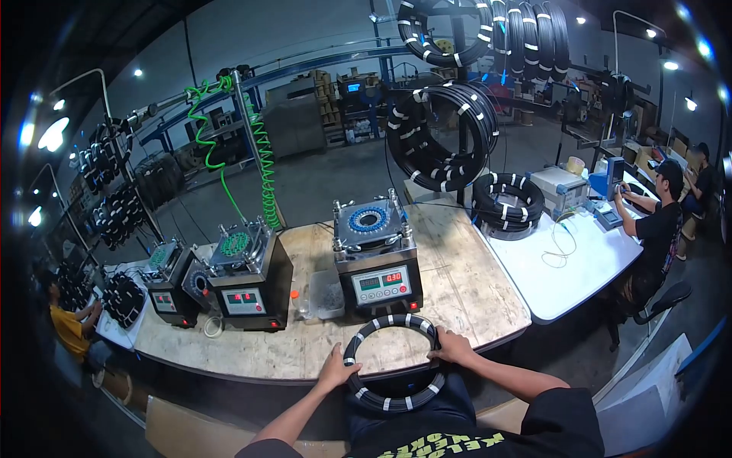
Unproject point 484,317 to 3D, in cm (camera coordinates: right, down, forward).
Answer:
(32.0, 32.2, 63.0)

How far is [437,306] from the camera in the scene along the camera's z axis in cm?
69.4

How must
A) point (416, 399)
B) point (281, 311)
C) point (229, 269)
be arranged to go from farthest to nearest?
1. point (281, 311)
2. point (229, 269)
3. point (416, 399)

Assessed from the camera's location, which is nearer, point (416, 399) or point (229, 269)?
point (416, 399)

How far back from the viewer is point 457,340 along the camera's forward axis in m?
0.502

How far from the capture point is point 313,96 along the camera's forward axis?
372.6cm

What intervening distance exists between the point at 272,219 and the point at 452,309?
0.918 meters

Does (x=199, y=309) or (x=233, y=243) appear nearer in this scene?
(x=233, y=243)

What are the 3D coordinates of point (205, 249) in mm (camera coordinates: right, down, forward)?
(-842, 172, 879)

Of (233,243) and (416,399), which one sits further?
(233,243)

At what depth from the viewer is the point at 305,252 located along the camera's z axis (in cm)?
98.5

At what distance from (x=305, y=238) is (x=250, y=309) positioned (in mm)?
484

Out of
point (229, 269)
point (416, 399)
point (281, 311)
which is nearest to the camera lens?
point (416, 399)

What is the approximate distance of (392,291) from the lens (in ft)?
2.059

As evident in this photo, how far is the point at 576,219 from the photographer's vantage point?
2.978 ft

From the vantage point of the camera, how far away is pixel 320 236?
3.474 ft

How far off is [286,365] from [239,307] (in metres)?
0.236

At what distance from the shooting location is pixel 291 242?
41.48 inches

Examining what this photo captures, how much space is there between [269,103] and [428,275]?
15.137 feet

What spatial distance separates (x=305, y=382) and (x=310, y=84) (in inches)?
185.69

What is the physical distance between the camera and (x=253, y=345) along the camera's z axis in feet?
2.057

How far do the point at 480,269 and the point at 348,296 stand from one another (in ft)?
1.556

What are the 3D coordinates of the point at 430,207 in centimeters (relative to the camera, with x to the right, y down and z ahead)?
(23.2, -2.6, 110.1)
